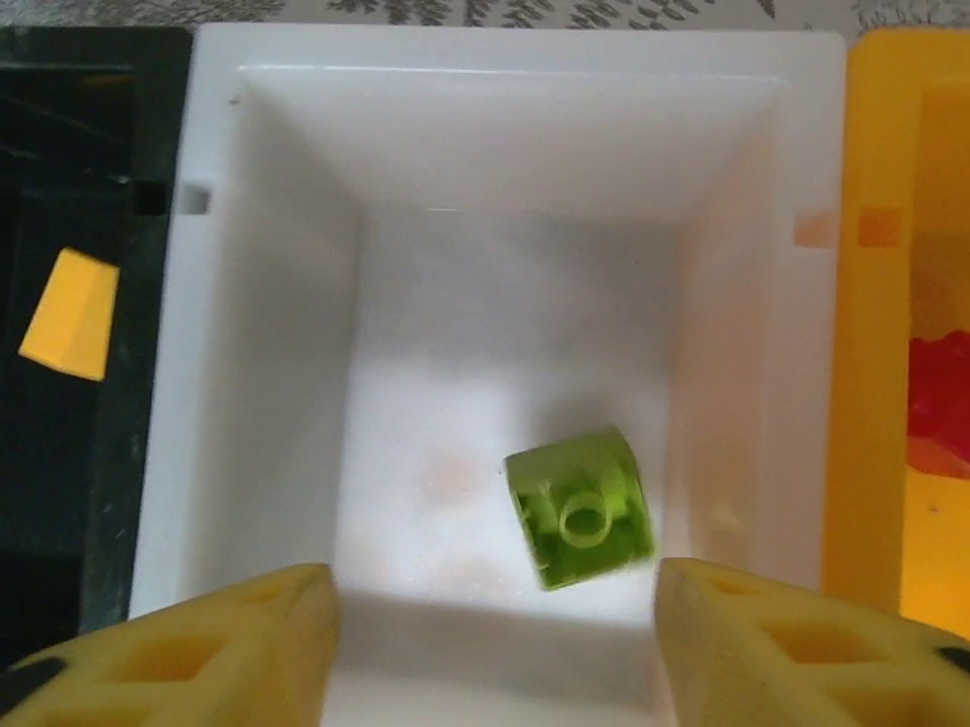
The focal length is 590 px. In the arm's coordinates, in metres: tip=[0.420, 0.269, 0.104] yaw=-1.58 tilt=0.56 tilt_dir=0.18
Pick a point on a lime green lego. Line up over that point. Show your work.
Lime green lego: at (581, 508)
Spot straight below the gripper: (520, 530)
Error right in the image ≈ 0.015 m
Error up in the image ≈ 0.006 m
Image right, in the arm's axes = (cos(yaw), sin(yaw)) = (cos(-1.58), sin(-1.58)) = (-0.009, -1.000)
Image up, in the arm's axes = (-sin(yaw), cos(yaw)) = (1.000, -0.009)
Move = error right * image right + error up * image up = 0.015 * (-0.009, -1.000) + 0.006 * (1.000, -0.009) = (0.006, -0.015) m
Target = tip + move = (0.420, 0.269) + (0.006, -0.015) = (0.426, 0.254) m
Distance to move = sqrt(0.006^2 + (-0.015)^2) = 0.016 m
Already lined up (within 0.02 m)? 0.016 < 0.02, so yes
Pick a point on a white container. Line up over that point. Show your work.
White container: at (500, 152)
Spot straight below the gripper: (520, 530)
Error right in the image ≈ -0.002 m
Error up in the image ≈ 0.093 m
Image right, in the arm's axes = (cos(yaw), sin(yaw)) = (cos(-1.58), sin(-1.58)) = (-0.009, -1.000)
Image up, in the arm's axes = (-sin(yaw), cos(yaw)) = (1.000, -0.009)
Move = error right * image right + error up * image up = -0.002 * (-0.009, -1.000) + 0.093 * (1.000, -0.009) = (0.093, 0.001) m
Target = tip + move = (0.420, 0.269) + (0.093, 0.001) = (0.513, 0.270) m
Distance to move = sqrt(0.093^2 + 0.001^2) = 0.093 m
Already lined up (within 0.02 m)? 0.093 >= 0.02, so no
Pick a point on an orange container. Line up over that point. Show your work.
Orange container: at (887, 273)
Spot straight below the gripper: (520, 530)
Error right in the image ≈ 0.065 m
Error up in the image ≈ 0.050 m
Image right, in the arm's axes = (cos(yaw), sin(yaw)) = (cos(-1.58), sin(-1.58)) = (-0.009, -1.000)
Image up, in the arm's axes = (-sin(yaw), cos(yaw)) = (1.000, -0.009)
Move = error right * image right + error up * image up = 0.065 * (-0.009, -1.000) + 0.050 * (1.000, -0.009) = (0.049, -0.065) m
Target = tip + move = (0.420, 0.269) + (0.049, -0.065) = (0.469, 0.204) m
Distance to move = sqrt(0.049^2 + (-0.065)^2) = 0.081 m
Already lined up (within 0.02 m)? 0.081 >= 0.02, so no
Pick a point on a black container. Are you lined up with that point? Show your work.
Black container: at (76, 182)
Spot straight below the gripper: (520, 530)
Error right in the image ≈ -0.141 m
Error up in the image ≈ 0.107 m
Image right, in the arm's axes = (cos(yaw), sin(yaw)) = (cos(-1.58), sin(-1.58)) = (-0.009, -1.000)
Image up, in the arm's axes = (-sin(yaw), cos(yaw)) = (1.000, -0.009)
Move = error right * image right + error up * image up = -0.141 * (-0.009, -1.000) + 0.107 * (1.000, -0.009) = (0.108, 0.140) m
Target = tip + move = (0.420, 0.269) + (0.108, 0.140) = (0.528, 0.409) m
Distance to move = sqrt(0.108^2 + 0.140^2) = 0.177 m
Lined up (within 0.02 m)? 0.177 >= 0.02, so no
